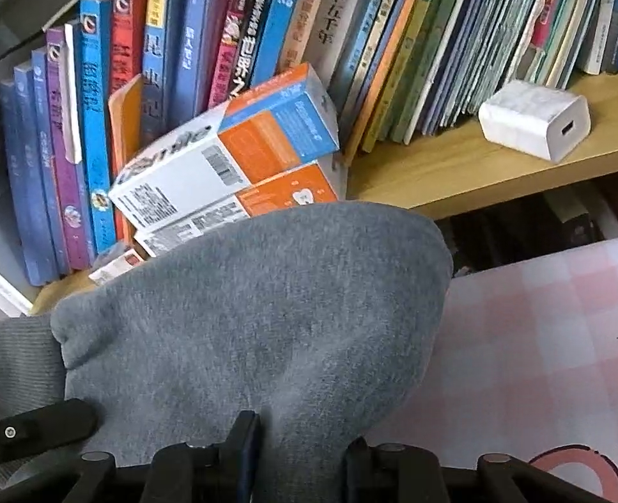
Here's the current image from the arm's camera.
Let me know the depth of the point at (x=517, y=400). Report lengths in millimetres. 191mm
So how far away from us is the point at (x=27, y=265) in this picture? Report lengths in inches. 17.1in
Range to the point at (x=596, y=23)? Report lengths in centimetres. 23.5cm
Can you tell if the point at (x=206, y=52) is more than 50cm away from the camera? no
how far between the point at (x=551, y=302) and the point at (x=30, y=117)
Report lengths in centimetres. 38.1cm
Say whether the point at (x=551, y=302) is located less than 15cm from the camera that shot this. no
